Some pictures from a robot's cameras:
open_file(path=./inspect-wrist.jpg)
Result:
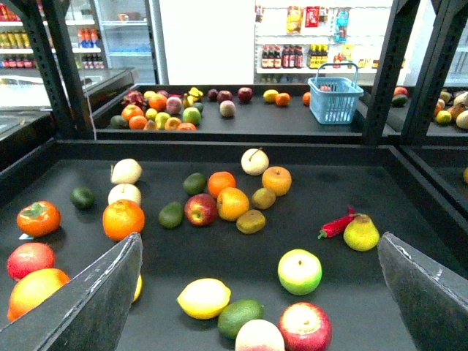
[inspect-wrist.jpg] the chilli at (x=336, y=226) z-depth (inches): 27
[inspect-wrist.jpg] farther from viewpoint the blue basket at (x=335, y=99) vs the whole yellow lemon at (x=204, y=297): blue basket
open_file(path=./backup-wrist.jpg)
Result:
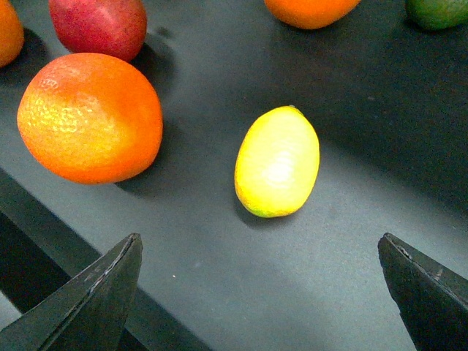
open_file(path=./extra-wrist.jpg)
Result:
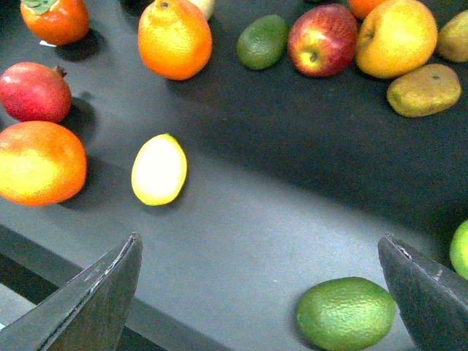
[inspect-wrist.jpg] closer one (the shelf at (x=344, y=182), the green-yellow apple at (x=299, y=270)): green-yellow apple
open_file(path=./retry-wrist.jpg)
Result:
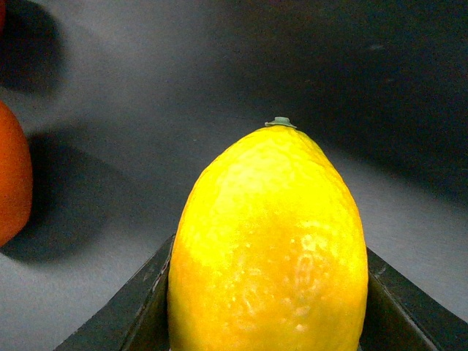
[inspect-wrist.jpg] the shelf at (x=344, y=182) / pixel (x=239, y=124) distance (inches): 25
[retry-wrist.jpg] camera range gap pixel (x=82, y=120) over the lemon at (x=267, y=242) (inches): 5
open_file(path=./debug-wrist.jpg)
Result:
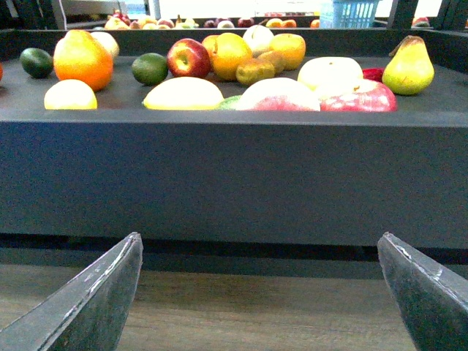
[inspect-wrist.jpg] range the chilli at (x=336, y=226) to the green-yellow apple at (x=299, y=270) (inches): 8
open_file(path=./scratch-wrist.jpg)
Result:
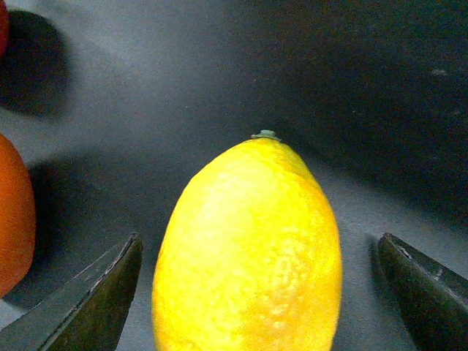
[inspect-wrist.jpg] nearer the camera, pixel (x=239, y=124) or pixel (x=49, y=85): pixel (x=49, y=85)
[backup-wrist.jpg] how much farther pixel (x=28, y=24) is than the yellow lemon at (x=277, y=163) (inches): 6
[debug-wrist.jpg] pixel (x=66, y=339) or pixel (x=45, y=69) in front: pixel (x=66, y=339)
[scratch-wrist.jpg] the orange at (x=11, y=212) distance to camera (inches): 4
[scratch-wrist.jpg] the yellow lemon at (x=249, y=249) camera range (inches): 3
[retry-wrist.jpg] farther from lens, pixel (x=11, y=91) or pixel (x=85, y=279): pixel (x=11, y=91)
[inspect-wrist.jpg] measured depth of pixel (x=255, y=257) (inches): 25
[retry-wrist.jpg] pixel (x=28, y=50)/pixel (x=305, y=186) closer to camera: pixel (x=305, y=186)
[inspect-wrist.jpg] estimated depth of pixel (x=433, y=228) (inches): 28
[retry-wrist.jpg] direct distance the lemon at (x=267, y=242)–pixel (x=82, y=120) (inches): 7
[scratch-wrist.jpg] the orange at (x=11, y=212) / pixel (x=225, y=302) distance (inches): 4
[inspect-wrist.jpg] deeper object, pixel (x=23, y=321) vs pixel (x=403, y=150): pixel (x=403, y=150)
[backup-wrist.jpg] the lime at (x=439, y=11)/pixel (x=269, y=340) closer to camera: pixel (x=269, y=340)
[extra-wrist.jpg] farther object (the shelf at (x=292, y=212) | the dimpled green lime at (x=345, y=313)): shelf
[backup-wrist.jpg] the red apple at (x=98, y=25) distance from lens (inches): 9
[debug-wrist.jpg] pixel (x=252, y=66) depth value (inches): 20
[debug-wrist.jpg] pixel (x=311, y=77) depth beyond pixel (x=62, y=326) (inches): 15
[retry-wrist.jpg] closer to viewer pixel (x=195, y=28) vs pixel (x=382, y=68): pixel (x=382, y=68)
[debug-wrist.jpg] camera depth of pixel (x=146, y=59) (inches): 21
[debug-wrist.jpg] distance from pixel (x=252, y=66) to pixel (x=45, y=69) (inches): 17
